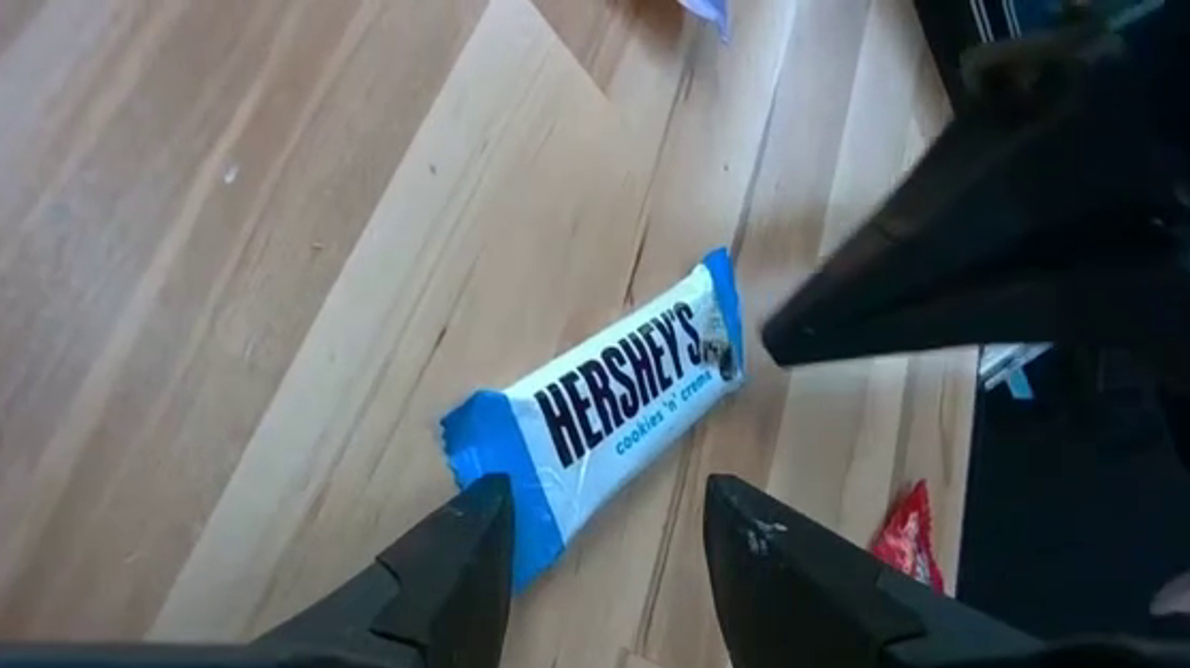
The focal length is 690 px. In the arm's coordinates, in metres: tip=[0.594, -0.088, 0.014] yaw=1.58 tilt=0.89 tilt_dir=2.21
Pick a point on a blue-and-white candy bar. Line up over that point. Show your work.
Blue-and-white candy bar: pixel (601, 417)
Where the gripper would land: (543, 508)
Error right in the image ~ 0.015 m
Error up in the image ~ 0.017 m
Image right, in the arm's axes = (cos(yaw), sin(yaw)) = (cos(1.58), sin(1.58)) = (-0.009, 1.000)
Image up, in the arm's axes = (-sin(yaw), cos(yaw)) = (-1.000, -0.009)
Move = error right * image right + error up * image up = 0.015 * (-0.009, 1.000) + 0.017 * (-1.000, -0.009) = (-0.017, 0.015) m
Target = tip + move = (0.594, -0.088) + (-0.017, 0.015) = (0.577, -0.073) m
Distance to move = sqrt((-0.017)**2 + 0.015**2) = 0.023 m
Lined up before moving (within 0.02 m)? 0.023 >= 0.02, so no
